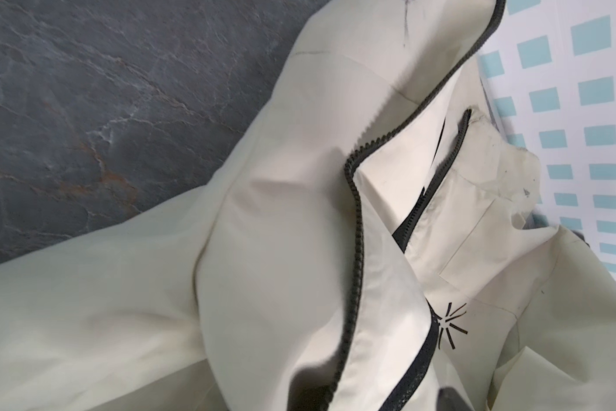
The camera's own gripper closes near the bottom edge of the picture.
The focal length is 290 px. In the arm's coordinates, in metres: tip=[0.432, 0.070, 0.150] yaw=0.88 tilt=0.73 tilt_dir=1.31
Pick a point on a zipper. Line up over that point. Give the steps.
Zipper: pixel (360, 154)
Spot straight below the gripper: (224, 290)
Gap right in the image ≈ 0.049 m
Gap up in the image ≈ 0.079 m
Image right, in the arm's axes = (cos(yaw), sin(yaw)) = (cos(0.88), sin(0.88)) = (0.637, 0.771)
Image up, in the arm's axes = (-sin(yaw), cos(yaw)) = (-0.771, 0.637)
Move = gap right × image right + gap up × image up = 0.049 × (0.637, 0.771) + 0.079 × (-0.771, 0.637) = (-0.030, 0.088) m
Goal = tip + move = (0.432, 0.070) + (-0.030, 0.088) = (0.402, 0.158) m
Distance to move = √((-0.030)² + 0.088²) = 0.093 m
Lined up before moving (within 0.02 m)? 0.093 ≥ 0.02, so no
